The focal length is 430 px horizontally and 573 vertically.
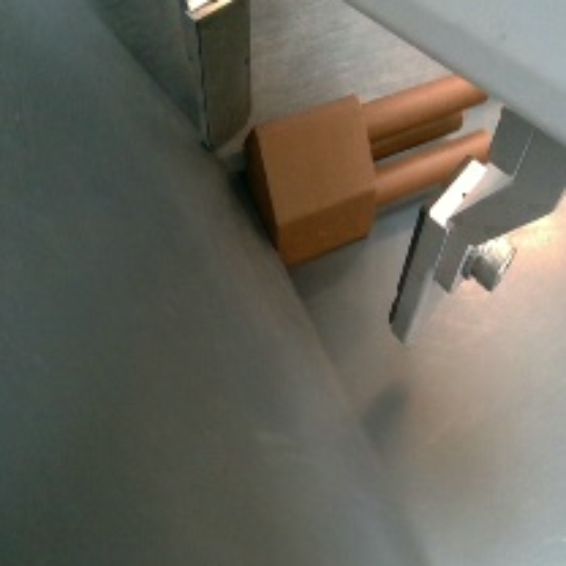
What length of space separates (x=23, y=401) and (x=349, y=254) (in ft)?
0.439

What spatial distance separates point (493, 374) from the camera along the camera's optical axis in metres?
0.143

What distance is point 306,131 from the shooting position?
0.152 meters

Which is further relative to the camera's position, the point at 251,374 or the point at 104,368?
the point at 251,374

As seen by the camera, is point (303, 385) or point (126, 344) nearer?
point (126, 344)

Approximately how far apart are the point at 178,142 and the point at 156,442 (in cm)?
10.3

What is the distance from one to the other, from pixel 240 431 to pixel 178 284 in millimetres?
30

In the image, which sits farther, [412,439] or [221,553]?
[412,439]

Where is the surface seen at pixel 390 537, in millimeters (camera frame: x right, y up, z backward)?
(26, -46, -102)

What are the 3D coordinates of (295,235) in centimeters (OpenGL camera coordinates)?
(0.4, 1.3, -15.7)

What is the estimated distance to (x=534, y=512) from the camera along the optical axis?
12.1cm

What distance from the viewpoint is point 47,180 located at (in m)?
0.081

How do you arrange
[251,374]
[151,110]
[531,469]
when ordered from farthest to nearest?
[151,110], [531,469], [251,374]

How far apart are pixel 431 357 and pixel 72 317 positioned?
11.8 cm

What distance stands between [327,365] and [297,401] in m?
0.030

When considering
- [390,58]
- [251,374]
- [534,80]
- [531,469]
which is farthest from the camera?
[390,58]

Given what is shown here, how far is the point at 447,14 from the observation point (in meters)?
0.066

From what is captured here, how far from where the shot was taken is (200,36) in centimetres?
13.4

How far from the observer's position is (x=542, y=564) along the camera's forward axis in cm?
11.4

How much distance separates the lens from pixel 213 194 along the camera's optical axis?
147mm

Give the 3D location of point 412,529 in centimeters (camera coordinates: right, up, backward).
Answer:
(3.7, -5.2, -11.9)

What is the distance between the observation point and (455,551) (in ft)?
0.382

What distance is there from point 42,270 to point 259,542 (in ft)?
0.157
